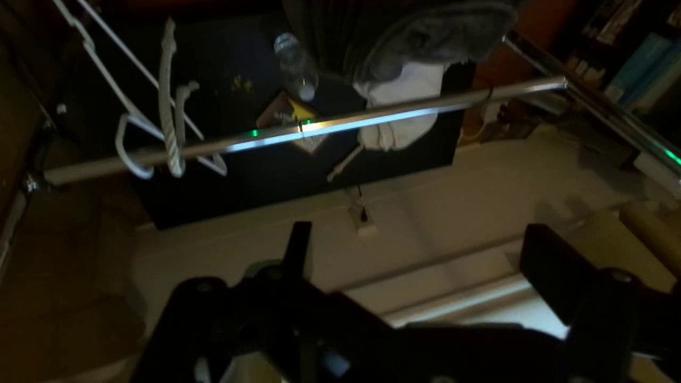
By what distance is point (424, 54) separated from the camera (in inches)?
22.69

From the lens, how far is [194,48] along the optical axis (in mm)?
775

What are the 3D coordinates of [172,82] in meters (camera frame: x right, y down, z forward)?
(-0.357, -0.232, 0.818)

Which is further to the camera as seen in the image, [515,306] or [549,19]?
[549,19]

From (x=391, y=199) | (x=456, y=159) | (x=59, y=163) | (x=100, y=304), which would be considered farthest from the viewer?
(x=456, y=159)

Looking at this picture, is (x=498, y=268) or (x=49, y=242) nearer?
(x=49, y=242)

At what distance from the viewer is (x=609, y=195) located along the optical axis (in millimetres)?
1655

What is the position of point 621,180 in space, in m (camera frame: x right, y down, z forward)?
(1.226, -0.055, 1.720)

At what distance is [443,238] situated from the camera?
4.970 feet

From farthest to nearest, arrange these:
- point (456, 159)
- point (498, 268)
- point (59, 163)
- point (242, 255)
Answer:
point (456, 159), point (242, 255), point (498, 268), point (59, 163)

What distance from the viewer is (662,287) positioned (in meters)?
1.07

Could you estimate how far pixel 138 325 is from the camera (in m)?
1.08

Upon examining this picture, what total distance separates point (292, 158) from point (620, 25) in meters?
1.34

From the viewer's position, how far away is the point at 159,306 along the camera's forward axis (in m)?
1.36

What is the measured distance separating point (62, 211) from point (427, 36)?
0.95 m

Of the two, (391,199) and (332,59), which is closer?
(332,59)

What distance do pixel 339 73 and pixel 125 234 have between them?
919mm

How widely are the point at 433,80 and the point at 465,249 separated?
0.78 meters

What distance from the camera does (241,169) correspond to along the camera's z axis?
1.02 m

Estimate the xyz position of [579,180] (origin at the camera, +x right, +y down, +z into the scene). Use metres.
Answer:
(1.047, -0.055, 1.730)

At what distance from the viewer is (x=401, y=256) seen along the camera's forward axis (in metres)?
1.46

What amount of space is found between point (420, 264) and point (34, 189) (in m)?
1.21

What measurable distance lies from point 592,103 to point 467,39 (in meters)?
0.19
